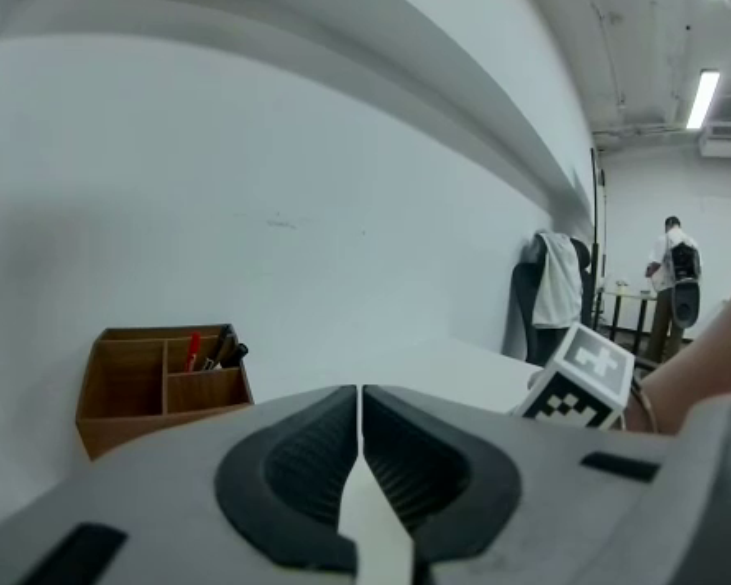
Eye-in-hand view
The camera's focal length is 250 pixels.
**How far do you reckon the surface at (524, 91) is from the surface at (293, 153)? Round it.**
80 centimetres.

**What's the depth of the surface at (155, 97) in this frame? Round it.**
22 centimetres.

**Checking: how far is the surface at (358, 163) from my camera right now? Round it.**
46 centimetres.

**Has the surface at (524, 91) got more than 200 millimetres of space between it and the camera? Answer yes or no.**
Yes.

